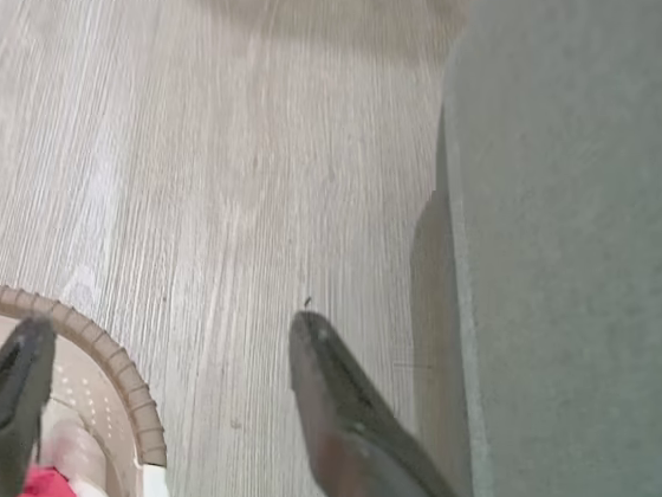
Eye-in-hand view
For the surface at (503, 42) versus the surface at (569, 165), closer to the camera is the surface at (569, 165).
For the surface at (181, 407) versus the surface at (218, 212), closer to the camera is the surface at (181, 407).
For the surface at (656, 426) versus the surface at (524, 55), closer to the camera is the surface at (656, 426).
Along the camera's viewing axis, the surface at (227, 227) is 421 millimeters out.
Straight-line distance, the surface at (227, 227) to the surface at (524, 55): 225 millimeters.
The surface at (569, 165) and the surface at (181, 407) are 254 millimeters apart.
